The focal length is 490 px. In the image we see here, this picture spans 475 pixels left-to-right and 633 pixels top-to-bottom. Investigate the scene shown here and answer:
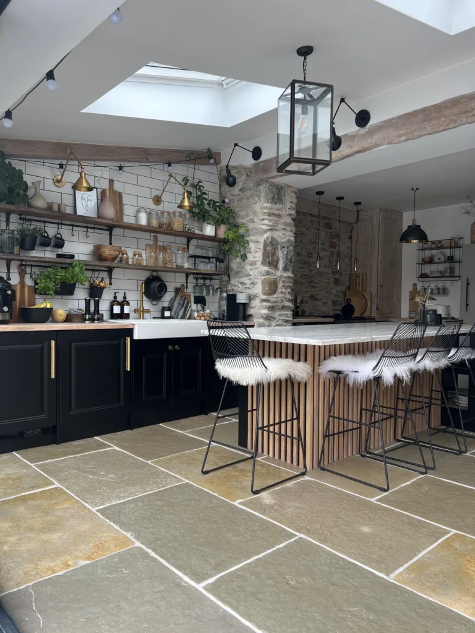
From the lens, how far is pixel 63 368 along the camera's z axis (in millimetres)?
3797

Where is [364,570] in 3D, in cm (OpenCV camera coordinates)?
(53, 106, 203)

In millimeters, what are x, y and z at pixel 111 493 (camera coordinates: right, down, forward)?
(-732, 1031, 2830)

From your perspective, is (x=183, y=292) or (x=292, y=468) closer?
(x=292, y=468)

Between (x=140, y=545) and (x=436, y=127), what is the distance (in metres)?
3.45

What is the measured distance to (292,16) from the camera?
111 inches

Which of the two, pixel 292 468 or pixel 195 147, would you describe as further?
pixel 195 147

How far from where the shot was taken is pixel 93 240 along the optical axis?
188 inches

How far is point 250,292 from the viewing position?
553 centimetres

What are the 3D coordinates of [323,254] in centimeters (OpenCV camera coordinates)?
(137, -98, 772)

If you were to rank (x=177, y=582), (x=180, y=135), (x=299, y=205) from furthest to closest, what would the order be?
(x=299, y=205)
(x=180, y=135)
(x=177, y=582)

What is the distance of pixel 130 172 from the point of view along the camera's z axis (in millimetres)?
5027

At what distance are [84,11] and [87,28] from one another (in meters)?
0.14

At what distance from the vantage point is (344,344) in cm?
359

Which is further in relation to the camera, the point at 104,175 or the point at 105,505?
the point at 104,175

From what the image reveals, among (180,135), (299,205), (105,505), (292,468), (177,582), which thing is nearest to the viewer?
(177,582)

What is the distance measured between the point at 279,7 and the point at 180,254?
3.04 meters

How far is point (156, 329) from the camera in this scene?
4328mm

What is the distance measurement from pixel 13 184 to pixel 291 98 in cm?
253

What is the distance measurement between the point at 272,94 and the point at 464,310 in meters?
4.77

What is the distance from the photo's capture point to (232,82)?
443 centimetres

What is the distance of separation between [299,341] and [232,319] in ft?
8.52

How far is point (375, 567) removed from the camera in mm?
2053
